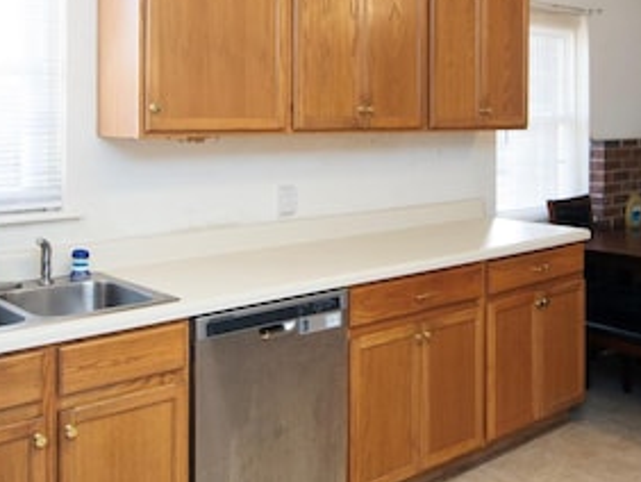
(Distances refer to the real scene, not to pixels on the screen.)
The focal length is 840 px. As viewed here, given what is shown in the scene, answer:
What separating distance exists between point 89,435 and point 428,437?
138cm

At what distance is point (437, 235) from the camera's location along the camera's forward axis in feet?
12.2

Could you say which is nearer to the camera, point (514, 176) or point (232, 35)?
point (232, 35)

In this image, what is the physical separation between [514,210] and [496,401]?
1.41 metres

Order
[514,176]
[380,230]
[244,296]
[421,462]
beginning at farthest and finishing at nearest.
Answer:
[514,176] → [380,230] → [421,462] → [244,296]

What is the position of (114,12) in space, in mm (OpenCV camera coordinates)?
(-686, -762, 2719)

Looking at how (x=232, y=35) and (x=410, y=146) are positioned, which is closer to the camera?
(x=232, y=35)

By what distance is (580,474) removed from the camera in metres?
3.47

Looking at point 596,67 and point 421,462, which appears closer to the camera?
point 421,462

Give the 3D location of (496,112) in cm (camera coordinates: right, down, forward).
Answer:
(82, -60, 381)

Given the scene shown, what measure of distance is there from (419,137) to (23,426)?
2350 millimetres

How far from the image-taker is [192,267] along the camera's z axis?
9.72ft

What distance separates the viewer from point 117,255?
293cm

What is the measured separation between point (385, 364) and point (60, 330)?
124 centimetres

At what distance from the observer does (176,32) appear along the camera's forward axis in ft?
8.78

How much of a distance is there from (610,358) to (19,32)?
3.71 m

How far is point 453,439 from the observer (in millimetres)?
3320

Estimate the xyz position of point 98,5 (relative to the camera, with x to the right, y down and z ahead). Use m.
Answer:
(-0.76, -0.81, 2.80)

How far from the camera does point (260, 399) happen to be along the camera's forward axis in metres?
2.66

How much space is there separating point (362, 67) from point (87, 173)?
1124mm

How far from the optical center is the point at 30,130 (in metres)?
2.77

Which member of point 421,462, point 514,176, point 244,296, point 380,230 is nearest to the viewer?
point 244,296

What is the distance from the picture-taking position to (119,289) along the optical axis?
2.70m
